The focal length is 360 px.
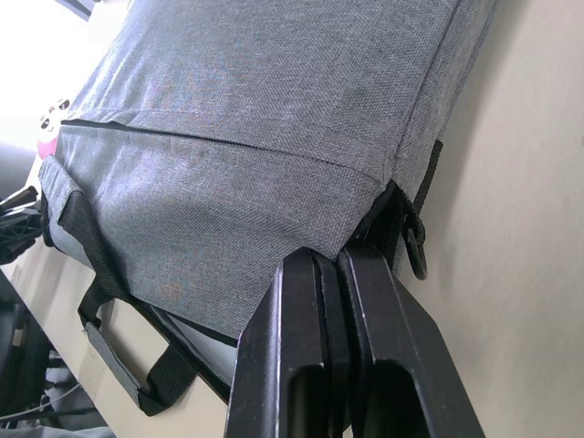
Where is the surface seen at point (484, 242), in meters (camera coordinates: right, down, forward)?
(0.064, 0.009, 0.120)

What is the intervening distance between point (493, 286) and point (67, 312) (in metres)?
0.374

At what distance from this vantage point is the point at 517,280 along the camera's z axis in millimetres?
112

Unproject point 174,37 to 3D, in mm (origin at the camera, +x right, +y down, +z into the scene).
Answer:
(-59, -90, 180)

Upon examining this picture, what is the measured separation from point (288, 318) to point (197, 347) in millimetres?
145

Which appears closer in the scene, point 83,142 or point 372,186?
point 372,186

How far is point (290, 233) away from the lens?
9.3 centimetres

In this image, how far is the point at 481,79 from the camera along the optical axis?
136 mm

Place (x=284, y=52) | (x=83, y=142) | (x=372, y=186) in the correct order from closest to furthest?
(x=372, y=186) → (x=284, y=52) → (x=83, y=142)

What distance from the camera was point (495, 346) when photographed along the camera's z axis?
0.111 meters

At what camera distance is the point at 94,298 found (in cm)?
27.8

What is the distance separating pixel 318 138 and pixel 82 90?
253 millimetres

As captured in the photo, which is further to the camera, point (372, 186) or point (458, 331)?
point (458, 331)

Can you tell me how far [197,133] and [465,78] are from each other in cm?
10.3

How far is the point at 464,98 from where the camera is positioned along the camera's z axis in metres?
0.138

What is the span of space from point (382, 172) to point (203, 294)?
0.068m

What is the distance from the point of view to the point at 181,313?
12.3cm

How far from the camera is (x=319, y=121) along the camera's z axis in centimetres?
9.8

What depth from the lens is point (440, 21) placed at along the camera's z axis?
101 millimetres

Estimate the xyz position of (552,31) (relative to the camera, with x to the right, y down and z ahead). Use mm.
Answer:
(90, -64, 123)

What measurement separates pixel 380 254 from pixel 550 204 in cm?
6.9

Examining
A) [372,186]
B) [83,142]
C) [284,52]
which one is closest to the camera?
[372,186]
